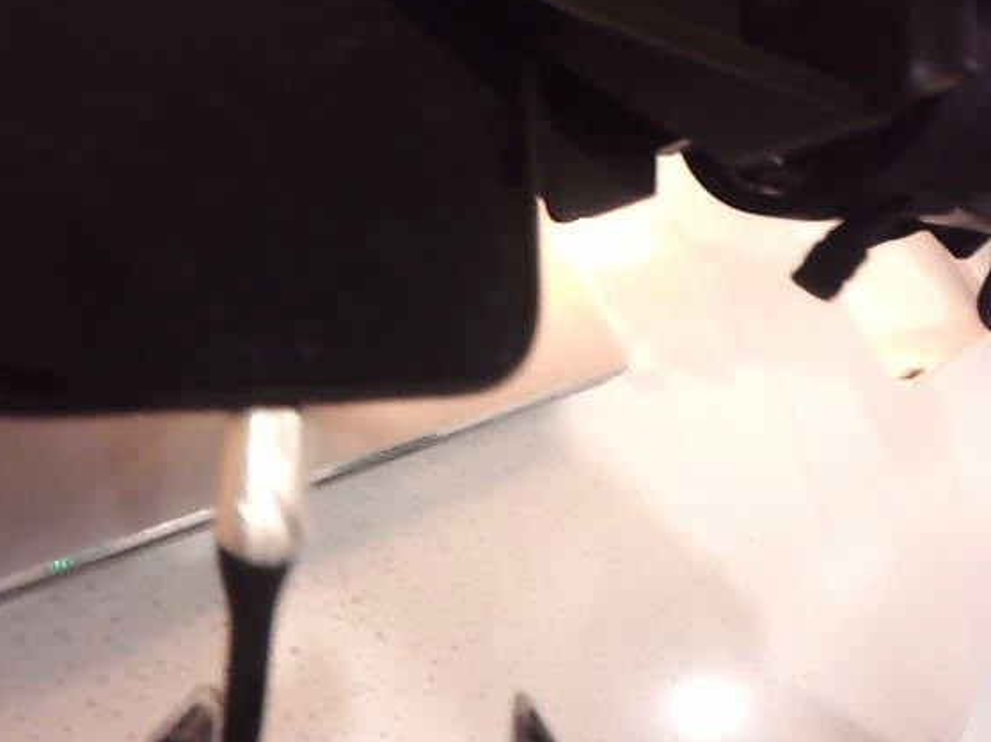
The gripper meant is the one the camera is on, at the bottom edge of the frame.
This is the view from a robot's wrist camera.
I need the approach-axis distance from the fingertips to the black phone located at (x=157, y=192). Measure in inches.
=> Approximately 1.0 inches.
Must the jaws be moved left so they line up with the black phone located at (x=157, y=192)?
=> yes
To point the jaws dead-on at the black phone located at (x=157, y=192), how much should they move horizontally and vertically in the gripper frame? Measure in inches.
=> Left by 0.9 inches and up by 2.2 inches.
